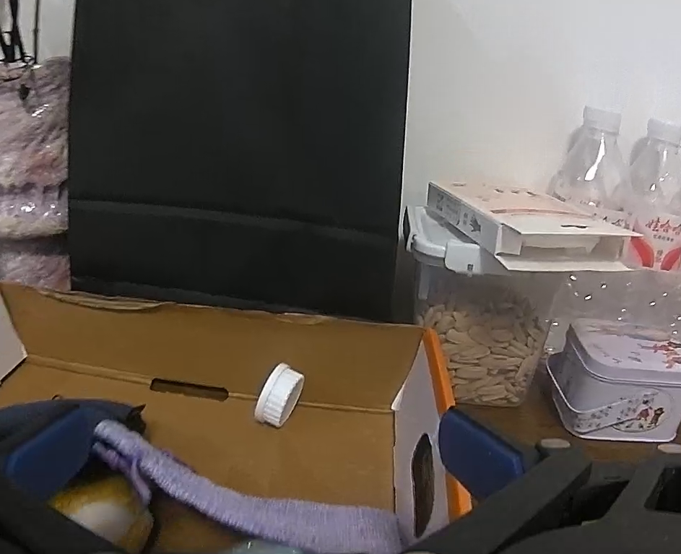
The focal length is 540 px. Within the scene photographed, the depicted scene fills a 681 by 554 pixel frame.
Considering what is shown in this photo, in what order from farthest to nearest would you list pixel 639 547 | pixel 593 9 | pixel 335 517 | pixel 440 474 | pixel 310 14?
pixel 593 9 → pixel 310 14 → pixel 335 517 → pixel 440 474 → pixel 639 547

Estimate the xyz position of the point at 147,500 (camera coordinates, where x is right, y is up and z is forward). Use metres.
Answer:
(-0.076, -0.092, 0.195)

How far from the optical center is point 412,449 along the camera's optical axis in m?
0.292

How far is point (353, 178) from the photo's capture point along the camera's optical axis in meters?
0.336

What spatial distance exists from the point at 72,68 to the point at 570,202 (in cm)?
39.6

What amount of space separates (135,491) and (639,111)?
0.462m

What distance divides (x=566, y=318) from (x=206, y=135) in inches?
11.78

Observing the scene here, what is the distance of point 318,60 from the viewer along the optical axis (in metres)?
0.316

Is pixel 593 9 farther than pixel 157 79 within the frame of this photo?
Yes

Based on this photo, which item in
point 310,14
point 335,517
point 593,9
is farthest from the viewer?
point 593,9

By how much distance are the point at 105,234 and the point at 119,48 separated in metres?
0.142

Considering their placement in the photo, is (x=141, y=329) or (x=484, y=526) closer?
(x=484, y=526)

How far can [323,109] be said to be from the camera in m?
0.325

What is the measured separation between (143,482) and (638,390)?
325mm

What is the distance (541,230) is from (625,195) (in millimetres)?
174

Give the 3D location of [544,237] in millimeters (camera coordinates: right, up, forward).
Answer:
(120, 22, 297)

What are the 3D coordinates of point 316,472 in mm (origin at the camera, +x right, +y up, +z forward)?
(-12, -118, 309)

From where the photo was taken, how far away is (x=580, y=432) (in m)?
0.351

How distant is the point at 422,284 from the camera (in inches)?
14.21

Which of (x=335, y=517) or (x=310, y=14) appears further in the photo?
(x=310, y=14)

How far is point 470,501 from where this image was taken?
7.79 inches

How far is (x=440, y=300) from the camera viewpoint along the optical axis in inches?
14.33

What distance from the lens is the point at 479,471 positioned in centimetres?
11.2
